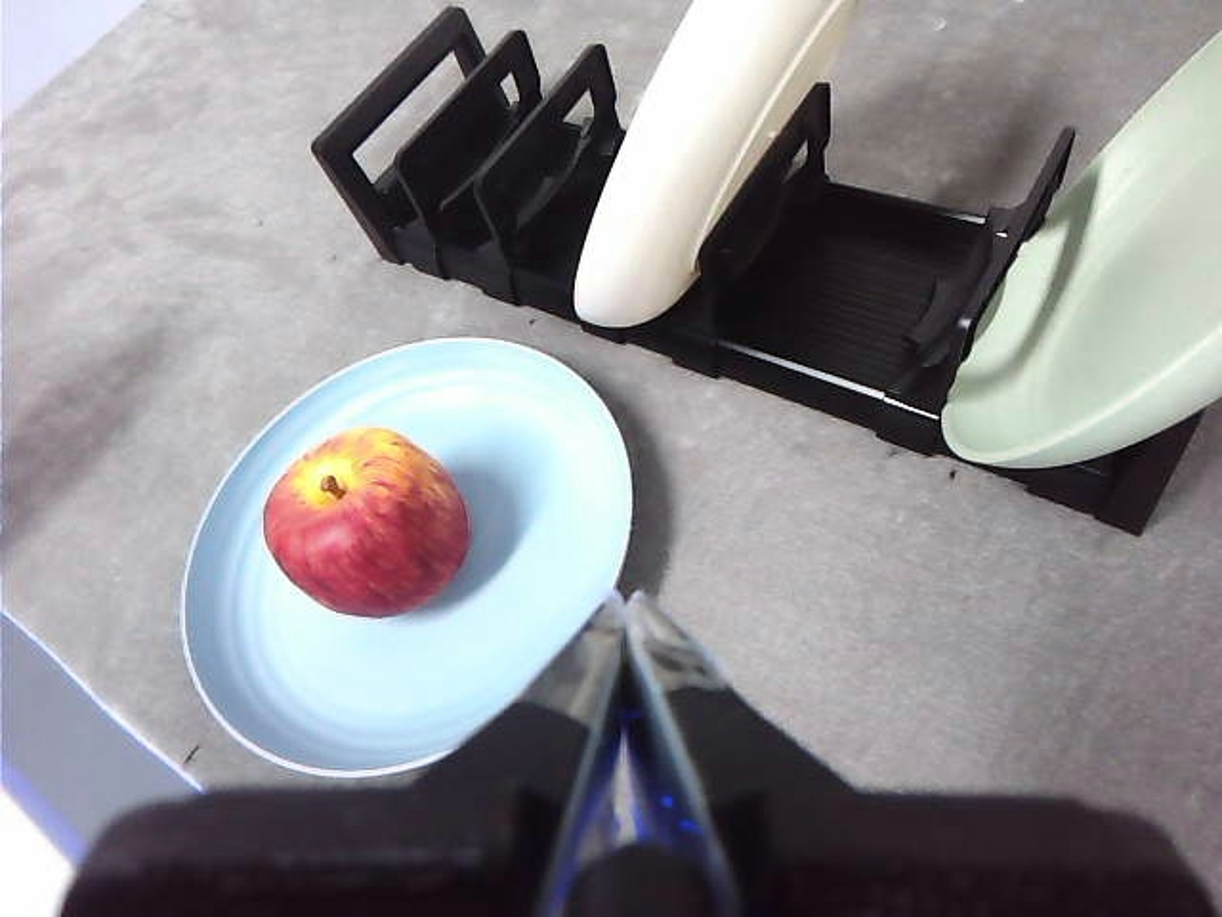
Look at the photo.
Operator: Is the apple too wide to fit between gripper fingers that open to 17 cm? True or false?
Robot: False.
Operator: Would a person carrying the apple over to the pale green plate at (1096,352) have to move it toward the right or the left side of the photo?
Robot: right
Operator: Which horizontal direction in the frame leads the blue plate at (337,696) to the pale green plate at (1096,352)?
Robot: right
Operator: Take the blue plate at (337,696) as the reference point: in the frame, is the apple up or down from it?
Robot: up
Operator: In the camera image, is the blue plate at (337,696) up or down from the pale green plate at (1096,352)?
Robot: down
